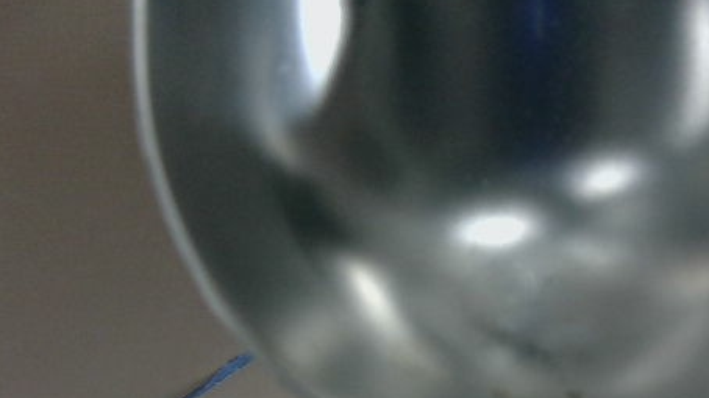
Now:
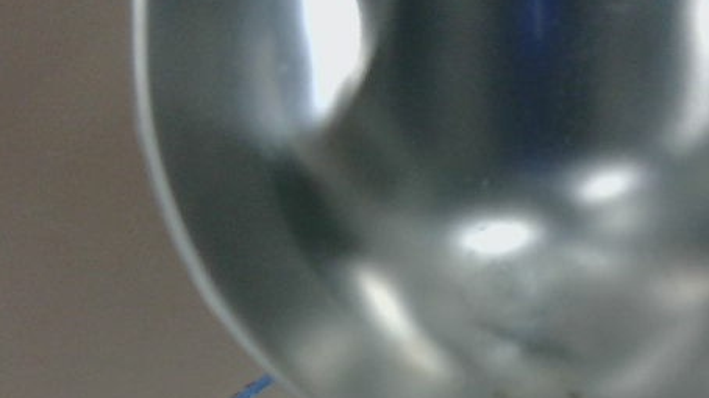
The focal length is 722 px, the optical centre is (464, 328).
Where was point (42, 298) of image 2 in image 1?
[4, 272]
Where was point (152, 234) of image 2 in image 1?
[122, 204]
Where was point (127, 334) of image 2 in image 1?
[99, 309]
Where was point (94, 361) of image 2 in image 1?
[64, 337]
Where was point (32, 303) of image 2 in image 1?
out of view
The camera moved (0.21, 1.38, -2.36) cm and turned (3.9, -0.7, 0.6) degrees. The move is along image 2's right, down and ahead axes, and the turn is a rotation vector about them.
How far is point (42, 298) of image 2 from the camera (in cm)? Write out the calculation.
Match in image 1: (4, 272)
Lens distortion: small
Corrected for the turn = (4, 272) rotated by (-3.9, 0.7, -0.6) degrees = (17, 326)
Shift in y = 326 - 298 = 28 px
Pixels from centre = 326 - 328 = -2 px
Depth = (focal length * move down - pixels from centre * move ahead) / shift = (722 * 1.38 - (-2) * (-2.36)) / 28 = (996.36 - 4.72) / 28 = 991.64 / 28 = 35.4 cm
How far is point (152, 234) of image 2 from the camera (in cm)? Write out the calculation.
Match in image 1: (122, 204)
Lens distortion: small
Corrected for the turn = (122, 204) rotated by (-3.9, 0.7, -0.6) degrees = (135, 258)
Shift in y = 258 - 234 = 24 px
Pixels from centre = 258 - 328 = -70 px
Depth = (focal length * move down - pixels from centre * move ahead) / shift = (722 * 1.38 - (-70) * (-2.36)) / 24 = (996.36 - 165.2) / 24 = 831.16 / 24 = 34.6 cm
